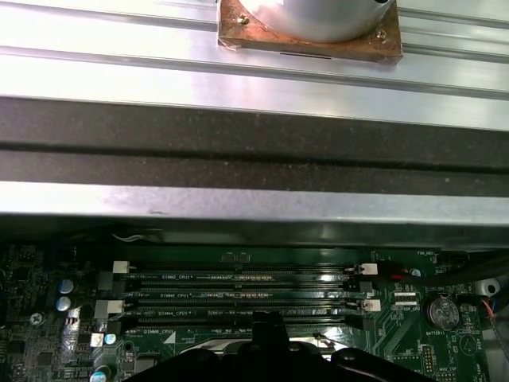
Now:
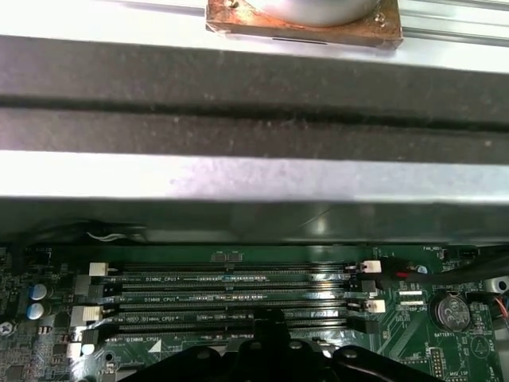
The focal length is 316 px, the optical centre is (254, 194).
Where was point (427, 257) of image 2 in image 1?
[421, 261]
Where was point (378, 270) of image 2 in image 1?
[375, 272]
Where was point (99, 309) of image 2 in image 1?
[121, 303]
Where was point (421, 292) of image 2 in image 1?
[414, 293]
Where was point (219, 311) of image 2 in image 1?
[228, 307]
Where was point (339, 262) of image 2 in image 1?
[339, 264]
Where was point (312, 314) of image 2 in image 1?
[314, 312]
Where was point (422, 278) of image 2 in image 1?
[416, 280]
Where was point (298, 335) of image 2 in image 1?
[300, 331]
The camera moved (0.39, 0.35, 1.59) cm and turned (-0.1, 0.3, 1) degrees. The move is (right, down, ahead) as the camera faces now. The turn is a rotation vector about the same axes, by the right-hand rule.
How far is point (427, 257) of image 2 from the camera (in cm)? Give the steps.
Match in image 1: (421, 261)
Lens distortion: small
Corrected for the turn = (421, 261) rotated by (0.1, -0.3, -1) degrees = (420, 257)
Parallax in x = 420 - 427 = -7 px, too small to triangulate
Depth ≈ 19.5 cm
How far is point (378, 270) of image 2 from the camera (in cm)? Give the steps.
Match in image 1: (375, 272)
Lens distortion: small
Corrected for the turn = (375, 272) rotated by (0.1, -0.3, -1) degrees = (374, 269)
Parallax in x = 374 - 378 = -4 px, too small to triangulate
Depth ≈ 17.0 cm
